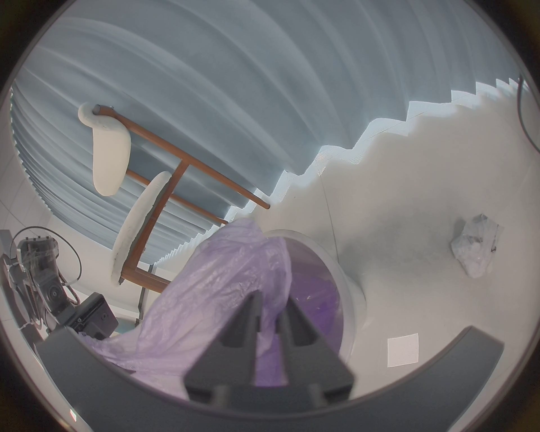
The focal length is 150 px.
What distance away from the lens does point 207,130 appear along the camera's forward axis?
1.390 feet

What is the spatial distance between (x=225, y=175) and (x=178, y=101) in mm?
321

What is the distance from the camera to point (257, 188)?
2.007ft

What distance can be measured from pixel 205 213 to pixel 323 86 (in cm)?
77.6

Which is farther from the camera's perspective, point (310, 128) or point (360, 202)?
point (310, 128)

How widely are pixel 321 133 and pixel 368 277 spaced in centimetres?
48.1

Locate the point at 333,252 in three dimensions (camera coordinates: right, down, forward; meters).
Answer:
(0.178, 0.100, 0.375)

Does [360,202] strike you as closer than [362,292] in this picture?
No

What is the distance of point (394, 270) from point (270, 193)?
53.4 cm

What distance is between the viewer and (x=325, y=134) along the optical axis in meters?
0.461

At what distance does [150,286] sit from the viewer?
10.58 inches

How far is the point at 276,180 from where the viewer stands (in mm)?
647

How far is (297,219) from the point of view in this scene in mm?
522

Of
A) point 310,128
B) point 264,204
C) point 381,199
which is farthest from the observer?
point 264,204

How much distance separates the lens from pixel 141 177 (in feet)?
1.745

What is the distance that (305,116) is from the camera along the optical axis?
436mm

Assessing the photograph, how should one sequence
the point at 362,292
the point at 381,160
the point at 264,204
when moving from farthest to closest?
the point at 264,204 → the point at 381,160 → the point at 362,292

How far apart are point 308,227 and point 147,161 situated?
28.83 inches

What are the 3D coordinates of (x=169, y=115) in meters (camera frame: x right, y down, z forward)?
(-0.313, -0.315, 0.341)

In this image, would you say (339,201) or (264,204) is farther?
(264,204)

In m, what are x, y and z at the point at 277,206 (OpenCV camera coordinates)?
(0.034, -0.044, 0.640)

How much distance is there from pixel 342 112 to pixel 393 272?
1.466 ft

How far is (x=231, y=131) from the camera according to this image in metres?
0.465
